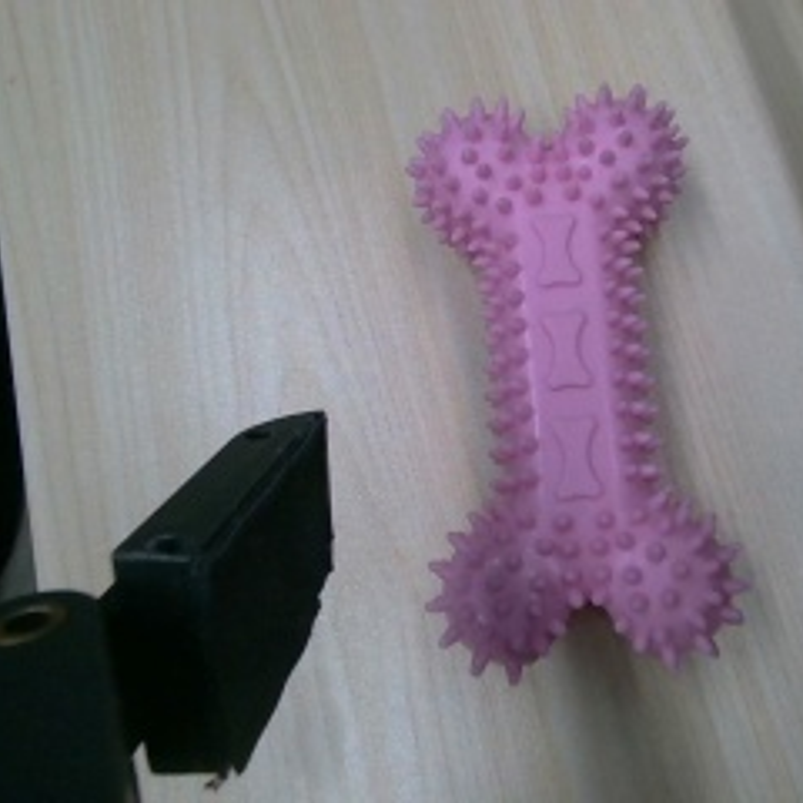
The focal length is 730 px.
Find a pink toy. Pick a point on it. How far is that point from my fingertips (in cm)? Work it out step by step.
Where the fingertips would meet: at (568, 443), depth ≈ 11.2 cm
Pink toy: at (543, 205), depth ≈ 14.7 cm
Ahead = object depth − fingertip depth = 14.7 − 11.2 = 3.5 cm
Right of the fingertips ≈ -0.2 cm
Down from the fingertips ≈ -4.6 cm
Distance = √(ahead² + right² + down²) = √(3.5² + (-0.2)² + (-4.6)²) = 5.8 cm
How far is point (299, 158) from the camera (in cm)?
18.5
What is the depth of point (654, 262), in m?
0.17
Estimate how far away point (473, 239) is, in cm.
15.4
